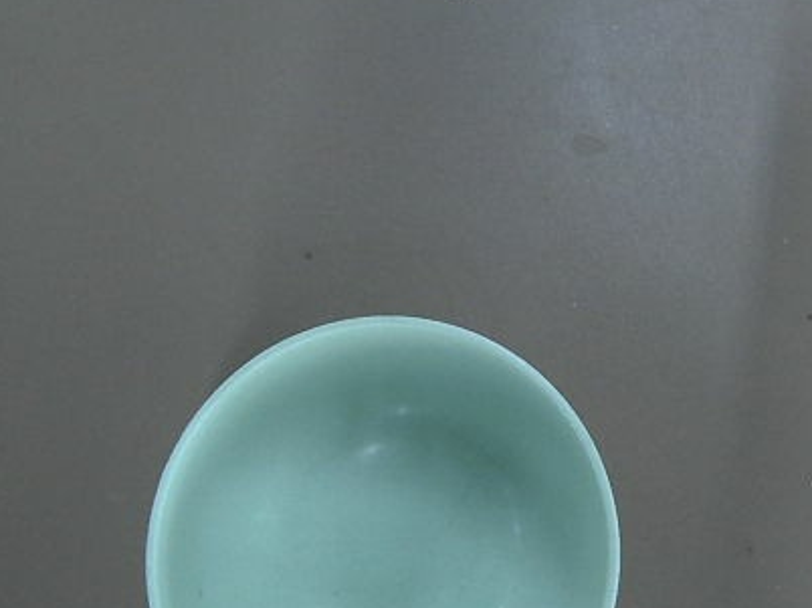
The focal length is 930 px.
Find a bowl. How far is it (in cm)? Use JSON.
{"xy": [384, 550], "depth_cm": 31.6}
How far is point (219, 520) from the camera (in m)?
0.29
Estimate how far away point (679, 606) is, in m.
0.32
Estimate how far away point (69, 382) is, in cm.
33.1
